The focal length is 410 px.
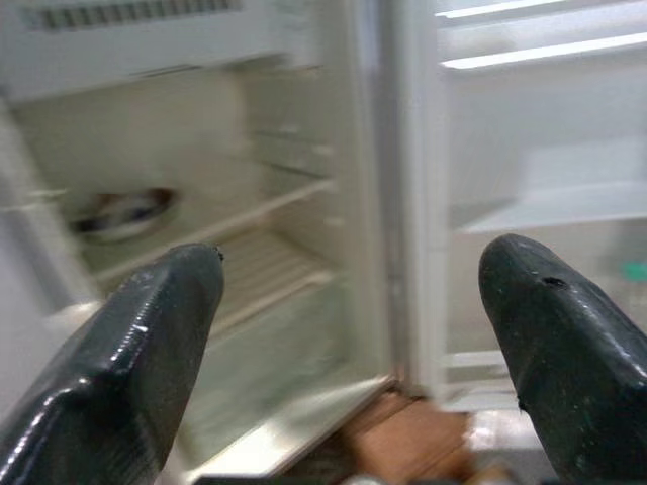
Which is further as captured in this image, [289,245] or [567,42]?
[289,245]

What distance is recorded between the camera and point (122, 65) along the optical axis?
1.462 ft

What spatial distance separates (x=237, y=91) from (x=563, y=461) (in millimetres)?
817

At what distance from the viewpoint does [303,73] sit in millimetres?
612

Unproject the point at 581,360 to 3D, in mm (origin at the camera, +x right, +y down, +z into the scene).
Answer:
(40, 19, 64)

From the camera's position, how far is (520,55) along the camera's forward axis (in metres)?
0.426

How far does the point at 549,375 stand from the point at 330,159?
60.2cm

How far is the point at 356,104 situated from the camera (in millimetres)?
562

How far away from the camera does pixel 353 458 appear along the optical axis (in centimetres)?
85.6

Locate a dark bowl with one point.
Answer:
(121, 213)

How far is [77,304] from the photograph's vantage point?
0.391 m

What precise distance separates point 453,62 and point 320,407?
0.625 m

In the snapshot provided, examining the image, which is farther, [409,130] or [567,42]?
[409,130]

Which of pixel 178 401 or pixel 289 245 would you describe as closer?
pixel 178 401

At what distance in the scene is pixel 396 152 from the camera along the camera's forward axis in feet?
1.829

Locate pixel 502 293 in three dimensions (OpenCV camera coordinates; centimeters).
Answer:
(3.8, 1.1, 8.8)

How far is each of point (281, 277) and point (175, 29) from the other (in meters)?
0.410

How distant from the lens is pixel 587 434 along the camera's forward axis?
6.3 centimetres
